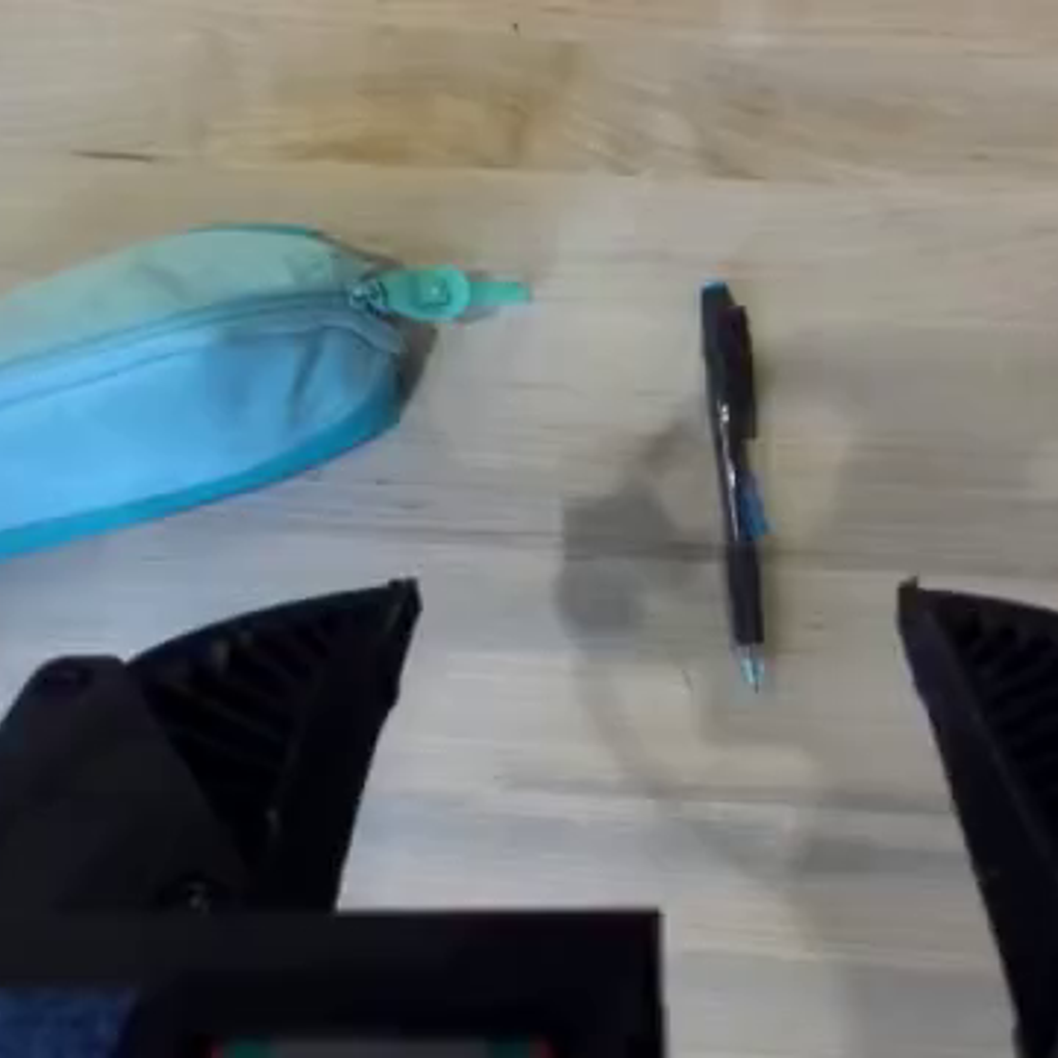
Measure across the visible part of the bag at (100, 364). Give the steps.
Physical size ~ 9.1 cm
Edges: (72, 269), (147, 517)
Size in pixels = sqrt((147 - 72)**2 + (517 - 269)**2) = 259 px
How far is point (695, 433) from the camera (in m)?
0.390
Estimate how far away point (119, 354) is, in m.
0.308
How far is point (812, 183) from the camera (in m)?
0.382
